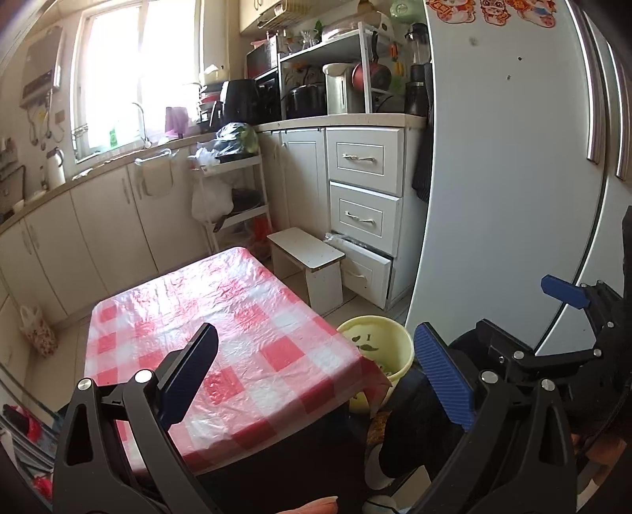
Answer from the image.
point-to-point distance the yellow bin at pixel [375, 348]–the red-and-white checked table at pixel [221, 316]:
48.2 cm
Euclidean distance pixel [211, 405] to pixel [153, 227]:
117.9 cm
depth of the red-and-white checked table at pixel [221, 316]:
45.0 cm
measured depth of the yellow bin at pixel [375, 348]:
70.4 cm
